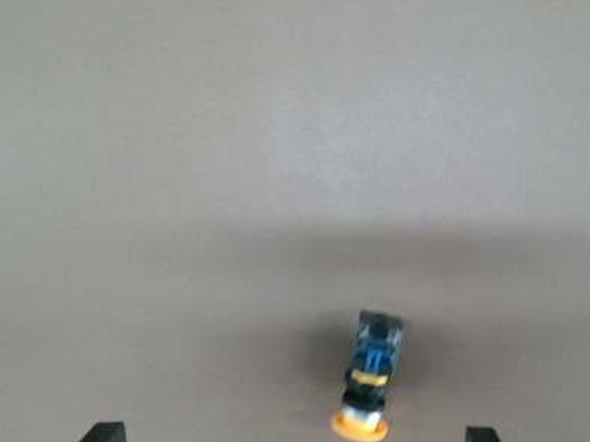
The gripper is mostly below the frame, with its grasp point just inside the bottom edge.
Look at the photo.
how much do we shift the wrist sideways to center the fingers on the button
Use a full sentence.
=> I need to move sideways to line up with the button, and the move is 3.1 cm to the right.
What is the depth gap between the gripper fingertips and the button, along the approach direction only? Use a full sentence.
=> In the gripper's forward direction, the gap from the tips to the button measures 20.6 cm.
